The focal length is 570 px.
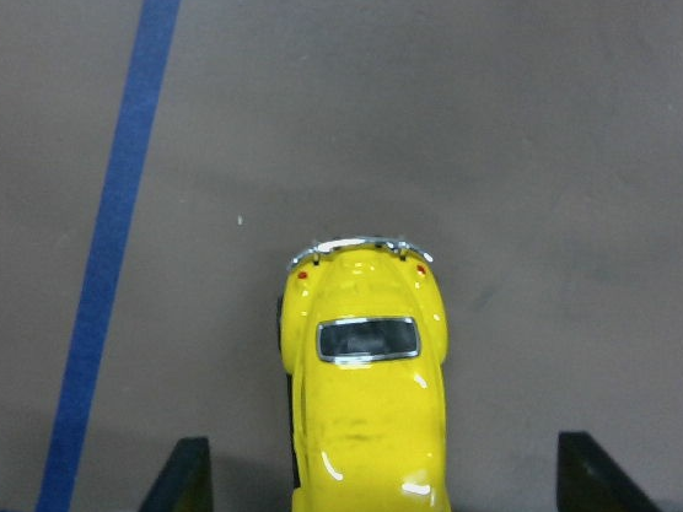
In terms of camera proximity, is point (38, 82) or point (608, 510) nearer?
point (608, 510)

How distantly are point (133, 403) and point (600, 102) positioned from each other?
0.171 metres

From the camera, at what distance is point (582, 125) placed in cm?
17.0

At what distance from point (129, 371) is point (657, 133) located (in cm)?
17.8

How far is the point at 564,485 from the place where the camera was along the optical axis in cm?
14.3

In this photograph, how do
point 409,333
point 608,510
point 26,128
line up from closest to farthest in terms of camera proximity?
point 608,510 < point 409,333 < point 26,128

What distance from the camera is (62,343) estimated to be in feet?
0.578

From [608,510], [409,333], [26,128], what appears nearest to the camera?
[608,510]

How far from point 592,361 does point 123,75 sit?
0.169 metres

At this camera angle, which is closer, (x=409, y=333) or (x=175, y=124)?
(x=409, y=333)

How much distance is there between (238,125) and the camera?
167 mm

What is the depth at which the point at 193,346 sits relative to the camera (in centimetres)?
17.7

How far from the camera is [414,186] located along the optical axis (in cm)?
17.1

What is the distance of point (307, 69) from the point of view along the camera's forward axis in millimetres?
165

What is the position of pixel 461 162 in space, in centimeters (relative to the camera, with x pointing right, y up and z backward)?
(3.6, 2.8, -17.1)

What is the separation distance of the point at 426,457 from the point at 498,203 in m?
0.078

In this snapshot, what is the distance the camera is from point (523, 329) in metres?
0.179

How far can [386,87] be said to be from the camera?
16.7cm

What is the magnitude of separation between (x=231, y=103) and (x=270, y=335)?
71 mm

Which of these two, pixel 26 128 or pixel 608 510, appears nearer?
pixel 608 510

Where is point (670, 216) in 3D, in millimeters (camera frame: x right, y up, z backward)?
(102, 12, -175)

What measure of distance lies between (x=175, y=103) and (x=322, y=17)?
0.164 feet

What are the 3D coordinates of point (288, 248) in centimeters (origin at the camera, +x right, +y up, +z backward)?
(-1.6, 0.2, -17.3)
